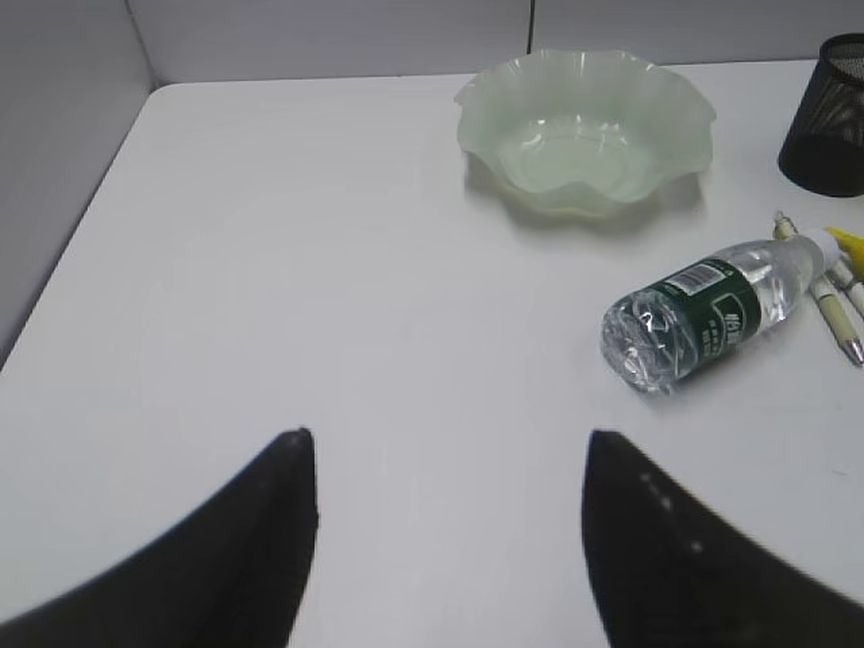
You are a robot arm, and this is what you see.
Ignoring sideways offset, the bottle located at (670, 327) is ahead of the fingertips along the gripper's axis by 260mm.
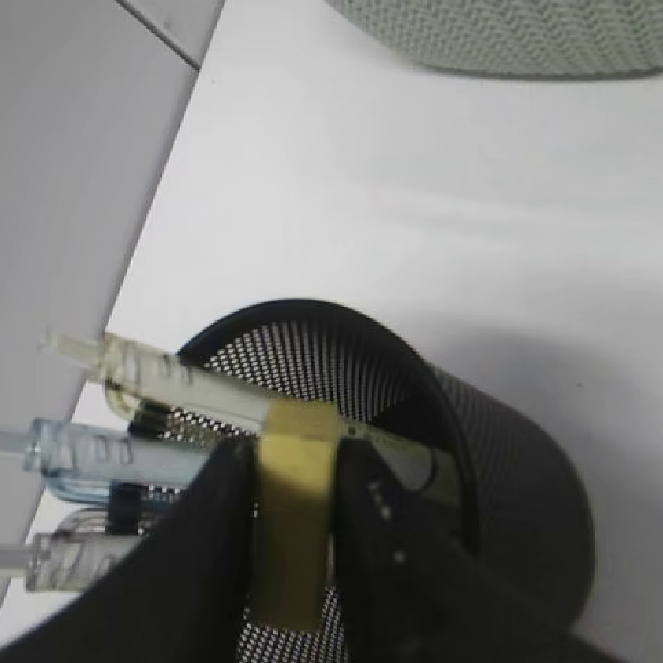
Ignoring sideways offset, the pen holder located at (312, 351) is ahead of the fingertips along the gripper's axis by 35mm.
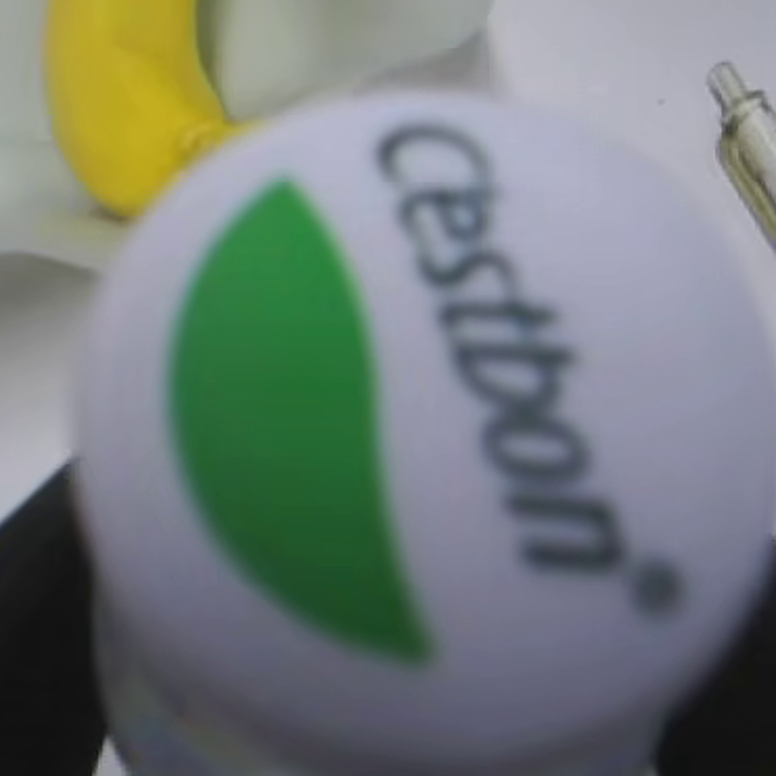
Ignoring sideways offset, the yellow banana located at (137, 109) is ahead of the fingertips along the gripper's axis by 97mm.
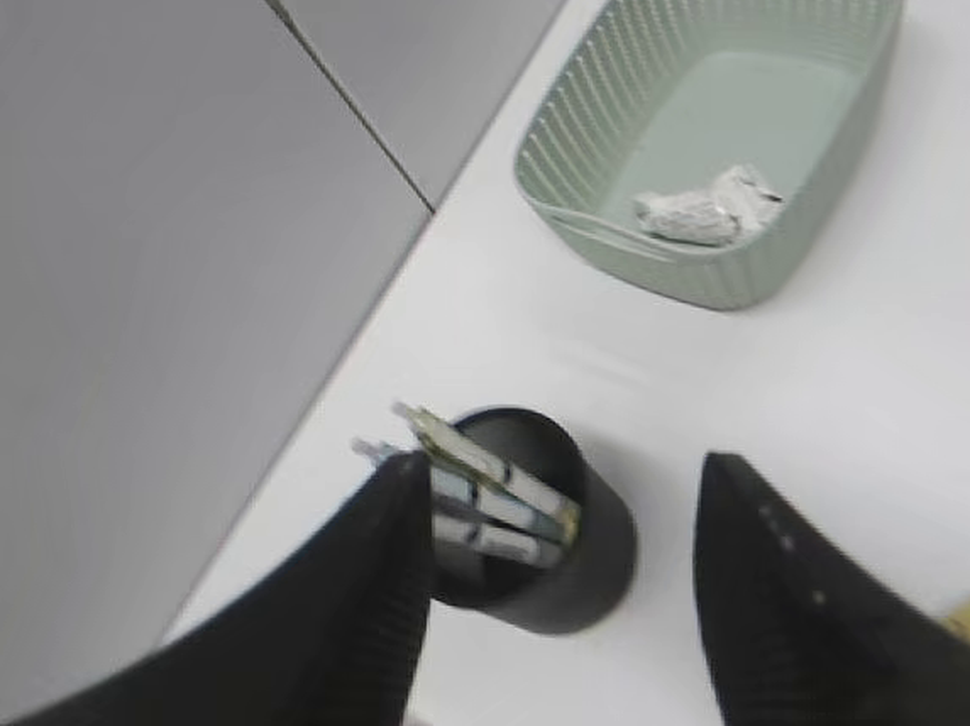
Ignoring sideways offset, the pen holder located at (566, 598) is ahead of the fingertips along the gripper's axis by 173mm.
